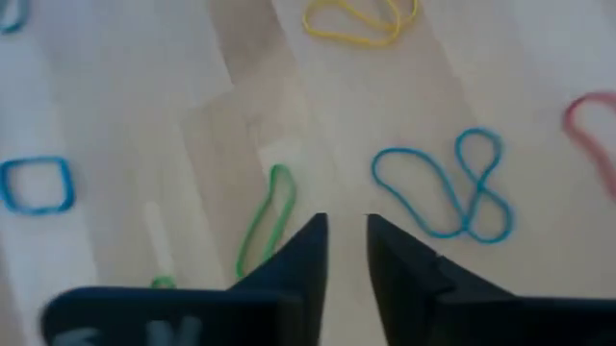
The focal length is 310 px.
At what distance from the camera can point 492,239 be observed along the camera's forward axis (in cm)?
18.3

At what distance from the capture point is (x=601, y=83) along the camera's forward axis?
18.5cm

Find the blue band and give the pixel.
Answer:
[452, 192]

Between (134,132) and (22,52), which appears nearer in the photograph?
(134,132)

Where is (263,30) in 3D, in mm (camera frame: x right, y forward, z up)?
(-35, 226, 107)

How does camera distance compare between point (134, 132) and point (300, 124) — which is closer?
point (300, 124)

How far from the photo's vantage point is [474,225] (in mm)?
186

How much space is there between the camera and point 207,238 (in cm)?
21.2

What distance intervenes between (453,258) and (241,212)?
0.137 m

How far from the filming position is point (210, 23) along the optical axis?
0.234m

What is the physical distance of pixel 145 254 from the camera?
21.8 cm

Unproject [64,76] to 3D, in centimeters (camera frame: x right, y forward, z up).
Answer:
(-20.0, 25.0, 8.1)

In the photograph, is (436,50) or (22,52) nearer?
(436,50)

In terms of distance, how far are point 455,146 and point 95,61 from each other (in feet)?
0.909

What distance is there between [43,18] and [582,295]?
435mm

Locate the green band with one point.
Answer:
(265, 221)

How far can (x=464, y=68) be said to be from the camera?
19.9 centimetres

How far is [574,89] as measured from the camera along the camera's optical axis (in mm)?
187

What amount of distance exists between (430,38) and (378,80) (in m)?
0.044
